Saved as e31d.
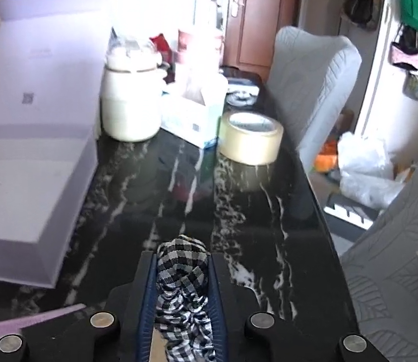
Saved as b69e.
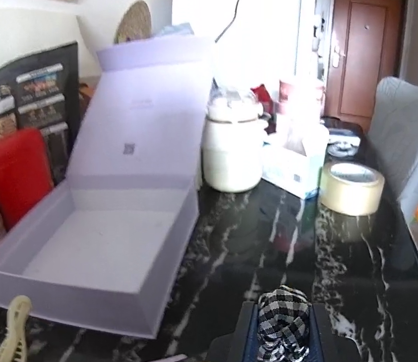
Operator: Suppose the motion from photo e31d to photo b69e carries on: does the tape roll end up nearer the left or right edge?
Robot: right
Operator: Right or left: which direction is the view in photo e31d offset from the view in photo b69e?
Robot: right
